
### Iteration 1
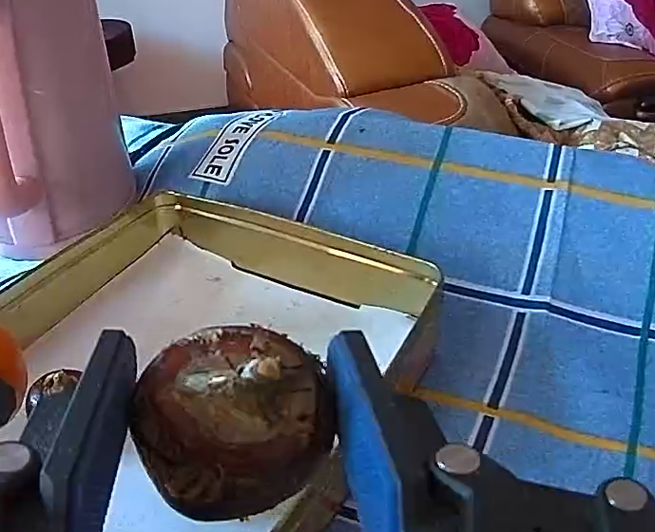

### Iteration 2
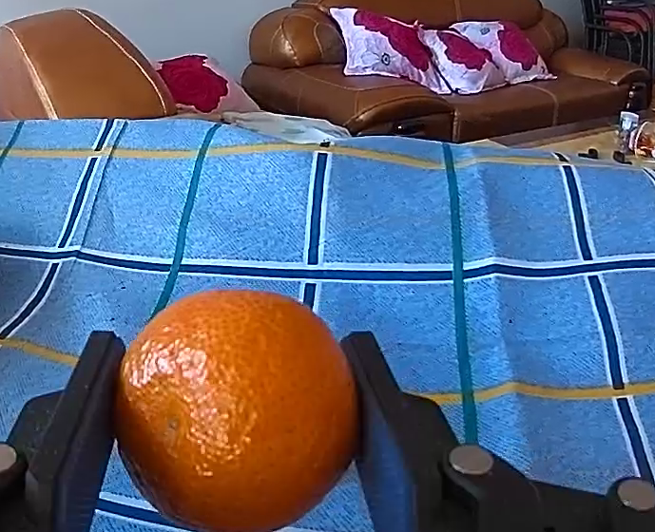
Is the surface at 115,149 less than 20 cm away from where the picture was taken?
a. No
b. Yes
a.
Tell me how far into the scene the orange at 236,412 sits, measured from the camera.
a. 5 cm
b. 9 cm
b.
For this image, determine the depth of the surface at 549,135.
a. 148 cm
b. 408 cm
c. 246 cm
c.
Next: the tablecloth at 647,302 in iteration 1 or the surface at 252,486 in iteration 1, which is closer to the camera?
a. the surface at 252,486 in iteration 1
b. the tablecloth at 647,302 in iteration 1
a.
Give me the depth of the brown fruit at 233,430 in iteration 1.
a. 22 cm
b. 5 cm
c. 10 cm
c.
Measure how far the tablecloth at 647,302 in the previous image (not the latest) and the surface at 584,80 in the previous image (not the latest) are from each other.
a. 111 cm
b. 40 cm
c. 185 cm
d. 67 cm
c.
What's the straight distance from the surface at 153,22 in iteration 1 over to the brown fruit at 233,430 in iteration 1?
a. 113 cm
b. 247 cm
b.
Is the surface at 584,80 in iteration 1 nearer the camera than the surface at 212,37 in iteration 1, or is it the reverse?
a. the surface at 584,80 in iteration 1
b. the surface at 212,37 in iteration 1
a.
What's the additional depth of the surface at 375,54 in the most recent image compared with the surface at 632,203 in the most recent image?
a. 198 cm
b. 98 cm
a.
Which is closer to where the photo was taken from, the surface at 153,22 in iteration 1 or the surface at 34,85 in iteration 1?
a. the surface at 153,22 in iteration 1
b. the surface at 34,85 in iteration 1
b.
